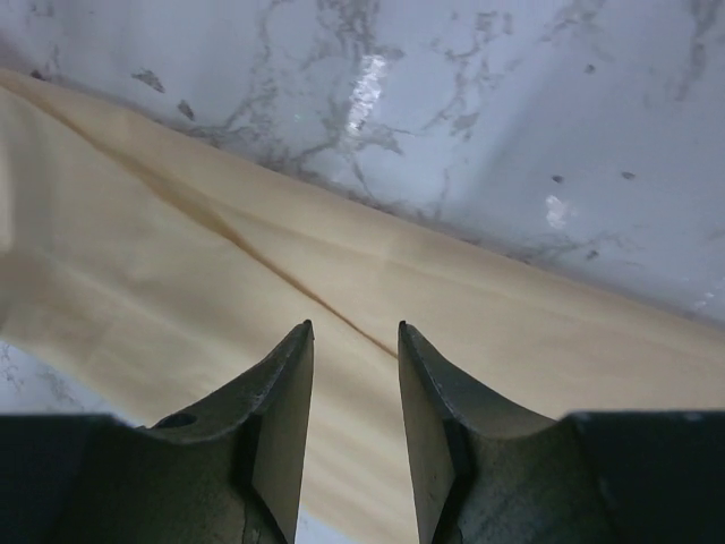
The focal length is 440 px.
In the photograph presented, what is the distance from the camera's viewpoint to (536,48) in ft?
0.481

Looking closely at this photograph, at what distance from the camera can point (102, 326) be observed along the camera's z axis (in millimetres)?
250

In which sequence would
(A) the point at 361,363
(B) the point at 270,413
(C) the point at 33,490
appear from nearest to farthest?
(C) the point at 33,490 < (B) the point at 270,413 < (A) the point at 361,363

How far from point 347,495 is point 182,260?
16.7cm

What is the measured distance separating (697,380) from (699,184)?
0.080m

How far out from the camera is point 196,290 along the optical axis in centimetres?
22.9

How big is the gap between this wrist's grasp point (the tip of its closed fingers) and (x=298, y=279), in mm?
70

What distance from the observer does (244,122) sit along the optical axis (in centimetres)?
18.7

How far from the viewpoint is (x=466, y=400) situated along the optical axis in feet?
0.278

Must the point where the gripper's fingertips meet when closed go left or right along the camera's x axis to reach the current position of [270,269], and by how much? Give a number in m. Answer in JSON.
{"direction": "left", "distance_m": 0.041}

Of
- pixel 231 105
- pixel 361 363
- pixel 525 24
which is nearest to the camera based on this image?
pixel 525 24

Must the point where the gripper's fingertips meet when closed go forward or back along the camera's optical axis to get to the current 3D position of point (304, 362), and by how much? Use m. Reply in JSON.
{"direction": "back", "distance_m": 0.025}

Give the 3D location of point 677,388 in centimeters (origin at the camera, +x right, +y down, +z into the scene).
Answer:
(13.0, 4.7, 17.9)

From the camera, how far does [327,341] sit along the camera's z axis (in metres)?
0.220

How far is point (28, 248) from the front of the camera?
24.5 cm

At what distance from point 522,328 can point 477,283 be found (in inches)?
1.09

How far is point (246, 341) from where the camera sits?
23.6 cm

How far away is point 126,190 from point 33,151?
57 mm

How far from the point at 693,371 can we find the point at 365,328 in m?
0.136

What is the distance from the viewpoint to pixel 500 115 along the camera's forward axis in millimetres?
158

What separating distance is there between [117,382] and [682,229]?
29.6 centimetres

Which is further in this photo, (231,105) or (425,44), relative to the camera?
(231,105)

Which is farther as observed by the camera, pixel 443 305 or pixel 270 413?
pixel 443 305

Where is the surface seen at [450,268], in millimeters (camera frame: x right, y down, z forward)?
(38, -2, 186)

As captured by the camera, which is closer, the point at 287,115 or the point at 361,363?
the point at 287,115

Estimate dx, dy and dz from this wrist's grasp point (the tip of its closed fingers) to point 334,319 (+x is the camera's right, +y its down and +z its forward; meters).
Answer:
(-0.010, 0.001, 0.065)

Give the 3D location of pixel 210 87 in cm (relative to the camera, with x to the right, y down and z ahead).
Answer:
(-6.3, -7.8, 18.5)
